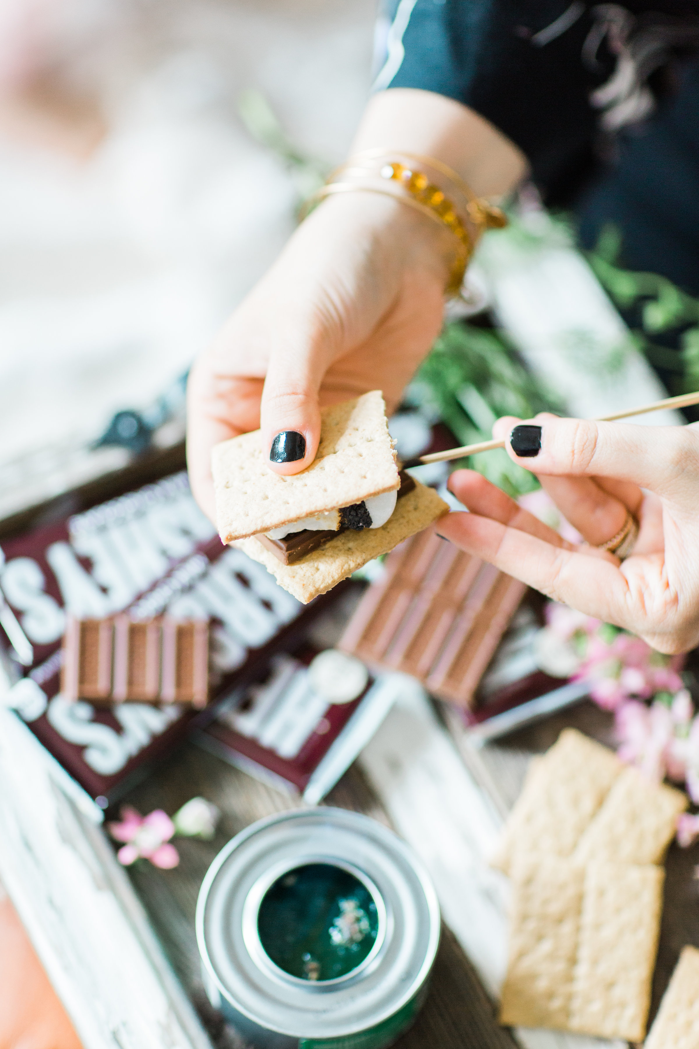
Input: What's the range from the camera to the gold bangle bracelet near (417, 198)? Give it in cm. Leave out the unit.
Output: 37.6
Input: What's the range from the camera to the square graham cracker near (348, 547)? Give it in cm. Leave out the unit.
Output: 31.5
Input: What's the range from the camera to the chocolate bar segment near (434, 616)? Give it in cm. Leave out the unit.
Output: 39.1
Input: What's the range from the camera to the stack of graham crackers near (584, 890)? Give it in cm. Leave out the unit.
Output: 35.2
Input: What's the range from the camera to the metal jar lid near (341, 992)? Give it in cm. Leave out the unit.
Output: 30.3
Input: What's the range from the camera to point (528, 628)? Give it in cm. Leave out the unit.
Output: 40.0
